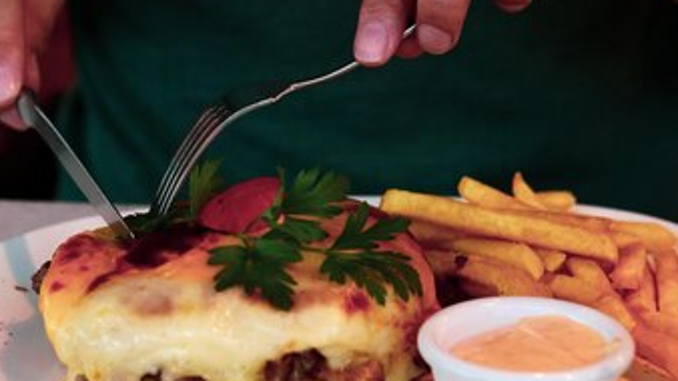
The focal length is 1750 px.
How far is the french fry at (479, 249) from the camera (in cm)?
64.9
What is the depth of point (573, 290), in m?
0.64
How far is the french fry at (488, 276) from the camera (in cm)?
64.2
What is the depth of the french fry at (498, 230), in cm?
64.6
